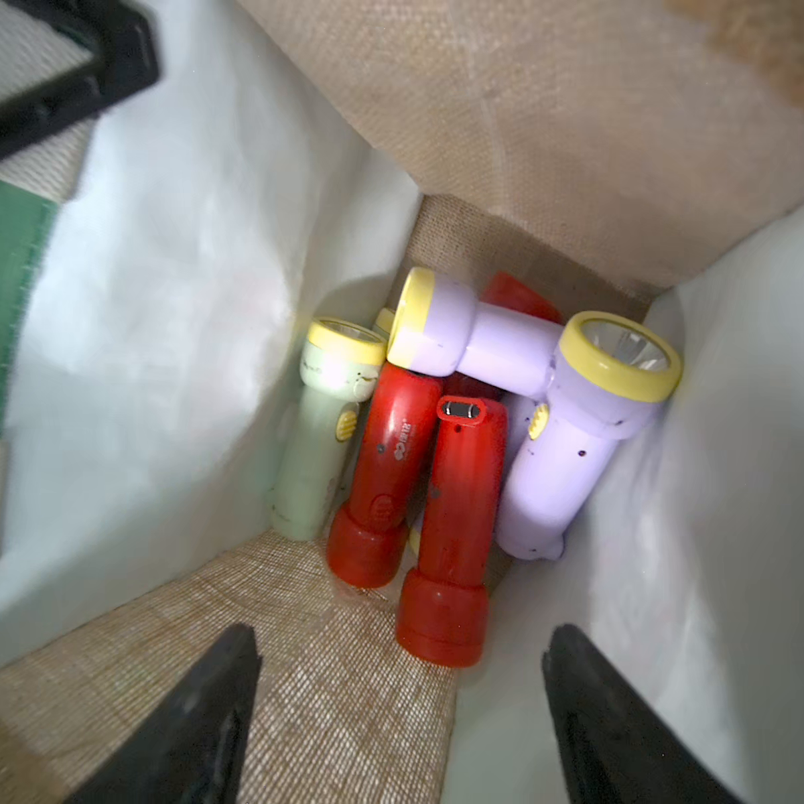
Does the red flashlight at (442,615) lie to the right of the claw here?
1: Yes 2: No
1
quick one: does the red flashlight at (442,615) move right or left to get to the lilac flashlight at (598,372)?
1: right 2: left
1
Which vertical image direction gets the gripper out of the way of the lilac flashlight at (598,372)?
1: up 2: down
2
